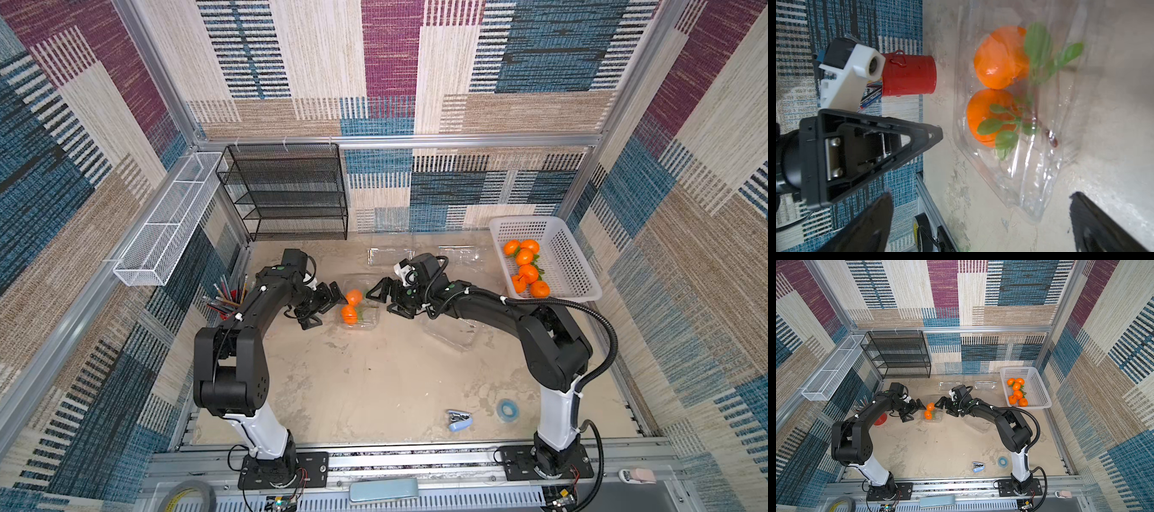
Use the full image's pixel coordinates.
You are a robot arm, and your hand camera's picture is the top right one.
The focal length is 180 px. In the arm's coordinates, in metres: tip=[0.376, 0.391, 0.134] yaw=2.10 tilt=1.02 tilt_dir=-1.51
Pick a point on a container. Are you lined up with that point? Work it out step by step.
Container: pixel (1034, 192)
Spot straight below the gripper: (1092, 156)
Gap right in the image ≈ -0.063 m
Gap up in the image ≈ -0.060 m
Image right, in the arm's axes = (cos(yaw), sin(yaw)) = (cos(2.10), sin(2.10)) = (-0.505, 0.863)
Image up, in the arm's axes = (-sin(yaw), cos(yaw)) = (-0.863, -0.505)
Move = gap right × image right + gap up × image up = -0.063 × (-0.505, 0.863) + (-0.060) × (-0.863, -0.505) = (0.084, -0.024) m
Target = tip + move = (0.376, 0.391) + (0.084, -0.024) = (0.460, 0.367) m
Distance to move = √(0.084² + (-0.024)²) = 0.087 m
Lined up (within 0.02 m)? 0.087 ≥ 0.02, so no
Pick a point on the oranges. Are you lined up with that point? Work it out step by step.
Oranges: pixel (999, 59)
Spot straight below the gripper: (1092, 156)
Gap right in the image ≈ -0.069 m
Gap up in the image ≈ 0.081 m
Image right, in the arm's axes = (cos(yaw), sin(yaw)) = (cos(2.10), sin(2.10)) = (-0.505, 0.863)
Image up, in the arm's axes = (-sin(yaw), cos(yaw)) = (-0.863, -0.505)
Move = gap right × image right + gap up × image up = -0.069 × (-0.505, 0.863) + 0.081 × (-0.863, -0.505) = (-0.035, -0.100) m
Target = tip + move = (0.376, 0.391) + (-0.035, -0.100) = (0.341, 0.291) m
Distance to move = √((-0.035)² + (-0.100)²) = 0.106 m
Lined up (within 0.02 m)? 0.106 ≥ 0.02, so no
